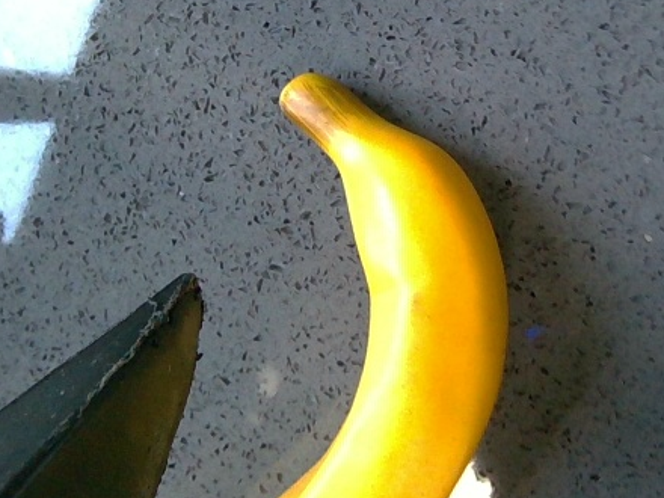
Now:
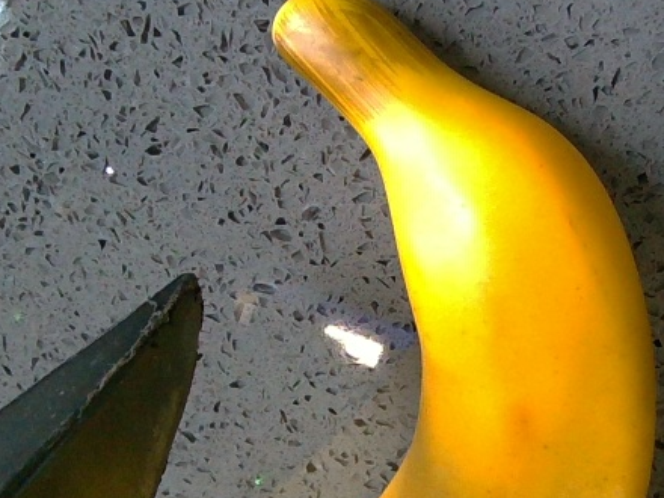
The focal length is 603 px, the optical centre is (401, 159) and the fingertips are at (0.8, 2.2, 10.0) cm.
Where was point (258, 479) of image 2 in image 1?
[272, 412]
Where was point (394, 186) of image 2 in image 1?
[354, 198]
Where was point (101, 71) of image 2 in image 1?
[179, 131]
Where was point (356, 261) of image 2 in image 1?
[334, 246]
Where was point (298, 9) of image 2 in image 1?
[293, 88]
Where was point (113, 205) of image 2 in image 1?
[182, 216]
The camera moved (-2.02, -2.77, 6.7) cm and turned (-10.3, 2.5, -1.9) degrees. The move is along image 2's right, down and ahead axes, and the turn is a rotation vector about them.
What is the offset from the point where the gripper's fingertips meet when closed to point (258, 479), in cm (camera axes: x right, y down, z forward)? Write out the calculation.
Match in image 1: (272, 412)
Lens distortion: small
With the camera's turn undone = (272, 412) rotated by (10.3, -2.5, 1.9) degrees = (246, 290)
Parallax in y = 290 − 479 = -189 px
Pixels from centre = 290 − 159 = 131 px
Depth = (focal length × move down − pixels from centre × move ahead) ÷ parallax = (603 × (-2.77) − 131 × 6.7) ÷ (-189) = (-1670.31 − 877.7) ÷ (-189) = -2548.01 ÷ (-189) = 13.5 cm
Right of the camera = (x − centre x) × depth ÷ focal length = (258 − 401) × 13.5 ÷ 603 = -3.2 cm
Down from the camera = (y − centre y) × depth ÷ focal length = (479 − 159) × 13.5 ÷ 603 = 7.2 cm
From the fingertips = (right, down, depth) − fingertips = (-3.2, 7.2, 13.5) − (0.8, 2.2, 10.0) = (-4.0, 5.0, 3.5) cm
Between the fingers? no
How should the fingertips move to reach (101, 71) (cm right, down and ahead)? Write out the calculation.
Match in image 1: (179, 131)
Lens distortion: small
With the camera's turn undone = (179, 131) rotated by (10.3, -2.5, 1.9) degrees = (145, 11)
Parallax in y = 11 − 71 = -60 px
Pixels from centre = 11 − 159 = -148 px
Depth = (focal length × move down − pixels from centre × move ahead) ÷ parallax = (603 × (-2.77) − (-148) × 6.7) ÷ (-60) = (-1670.31 − (-991.6)) ÷ (-60) = -678.71 ÷ (-60) = 11.3 cm
Right of the camera = (x − centre x) × depth ÷ focal length = (101 − 401) × 11.3 ÷ 603 = -5.6 cm
Down from the camera = (y − centre y) × depth ÷ focal length = (71 − 159) × 11.3 ÷ 603 = -1.6 cm
From the fingertips = (right, down, depth) − fingertips = (-5.6, -1.6, 11.3) − (0.8, 2.2, 10.0) = (-6.4, -3.8, 1.3) cm
Between the fingers? no
